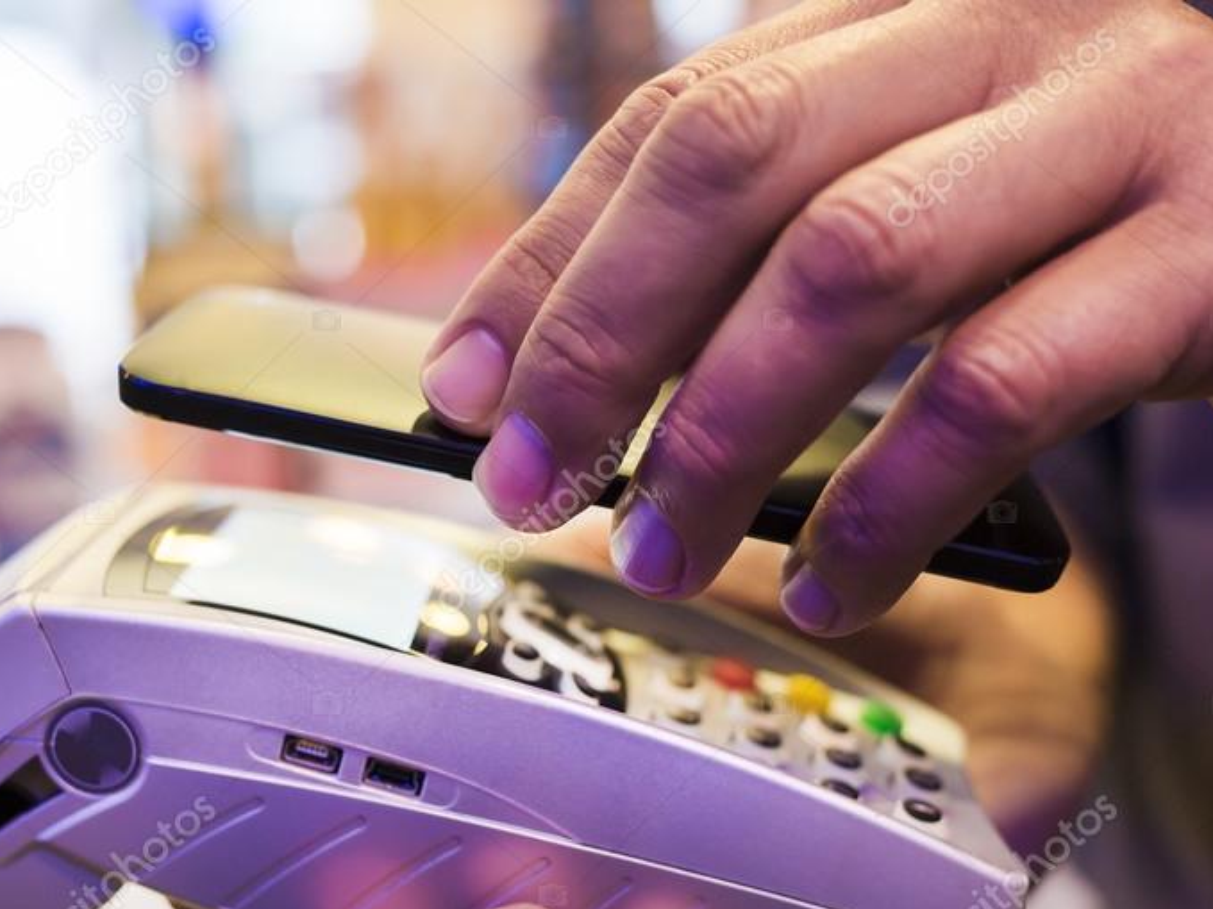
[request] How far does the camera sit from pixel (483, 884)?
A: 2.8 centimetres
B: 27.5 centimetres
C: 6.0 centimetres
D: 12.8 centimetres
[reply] B: 27.5 centimetres
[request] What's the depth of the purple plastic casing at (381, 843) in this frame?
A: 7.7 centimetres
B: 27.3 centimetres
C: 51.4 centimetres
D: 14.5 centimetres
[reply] B: 27.3 centimetres
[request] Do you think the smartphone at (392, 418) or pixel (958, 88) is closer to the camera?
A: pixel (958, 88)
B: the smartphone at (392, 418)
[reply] A: pixel (958, 88)
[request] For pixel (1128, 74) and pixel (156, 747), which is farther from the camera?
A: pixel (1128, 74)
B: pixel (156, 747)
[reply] B: pixel (156, 747)
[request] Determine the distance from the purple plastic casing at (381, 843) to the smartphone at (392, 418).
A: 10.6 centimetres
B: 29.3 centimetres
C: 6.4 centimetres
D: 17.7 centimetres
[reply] C: 6.4 centimetres
